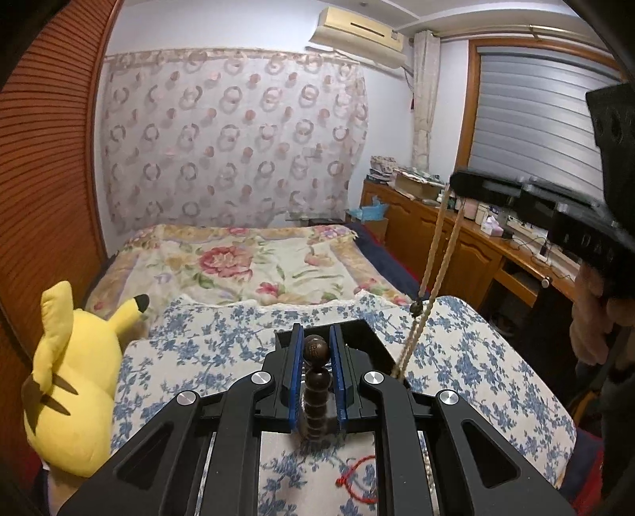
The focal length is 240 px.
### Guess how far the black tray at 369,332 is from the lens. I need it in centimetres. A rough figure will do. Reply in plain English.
The z-distance from the camera to the black tray at 369,332 is 32 cm.

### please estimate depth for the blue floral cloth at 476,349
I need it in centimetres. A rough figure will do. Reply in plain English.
In camera coordinates, the blue floral cloth at 476,349 has a depth of 37 cm.

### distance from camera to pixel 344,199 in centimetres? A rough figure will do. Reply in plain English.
The camera sees pixel 344,199 at a depth of 226 cm.

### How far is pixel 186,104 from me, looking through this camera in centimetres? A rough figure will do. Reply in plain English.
The depth of pixel 186,104 is 135 cm.

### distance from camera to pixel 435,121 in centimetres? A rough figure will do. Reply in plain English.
The depth at pixel 435,121 is 177 cm.

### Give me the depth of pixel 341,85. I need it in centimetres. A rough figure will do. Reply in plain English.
Measured from the camera, pixel 341,85 is 168 cm away.

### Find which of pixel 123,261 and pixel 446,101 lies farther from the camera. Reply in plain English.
Checking pixel 123,261 against pixel 446,101, the farther from the camera turns out to be pixel 446,101.

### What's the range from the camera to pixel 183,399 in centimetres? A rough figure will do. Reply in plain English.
The distance between the lens and pixel 183,399 is 6 cm.

